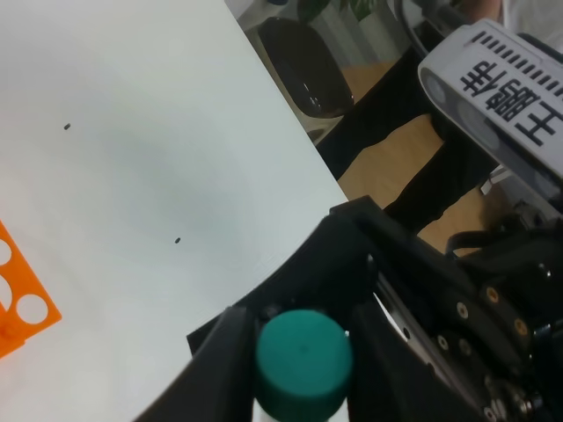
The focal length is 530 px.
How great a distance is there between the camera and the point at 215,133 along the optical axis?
19.78 inches

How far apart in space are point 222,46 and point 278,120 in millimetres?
96

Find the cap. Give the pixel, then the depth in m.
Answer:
[304,360], 0.102 m

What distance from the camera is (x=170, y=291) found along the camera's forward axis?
1.305 feet

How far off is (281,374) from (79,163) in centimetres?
33.1

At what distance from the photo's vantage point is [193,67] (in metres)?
0.519

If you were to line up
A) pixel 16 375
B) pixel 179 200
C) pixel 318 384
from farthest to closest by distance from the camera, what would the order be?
pixel 179 200
pixel 16 375
pixel 318 384

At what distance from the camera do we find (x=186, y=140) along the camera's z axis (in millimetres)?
474

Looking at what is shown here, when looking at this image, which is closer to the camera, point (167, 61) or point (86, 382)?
point (86, 382)

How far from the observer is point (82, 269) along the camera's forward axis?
358 millimetres

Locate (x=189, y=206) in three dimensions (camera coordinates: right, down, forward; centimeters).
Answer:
(-7.5, -0.1, 44.5)

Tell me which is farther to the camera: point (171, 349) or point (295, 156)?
point (295, 156)

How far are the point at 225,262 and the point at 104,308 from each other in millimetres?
117

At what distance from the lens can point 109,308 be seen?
360 mm

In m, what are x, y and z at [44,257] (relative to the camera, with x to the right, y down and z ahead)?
(-0.151, 0.032, 0.344)

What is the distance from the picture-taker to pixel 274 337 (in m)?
0.106

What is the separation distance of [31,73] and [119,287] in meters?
0.170

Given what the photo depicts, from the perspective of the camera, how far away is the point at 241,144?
52.2 cm
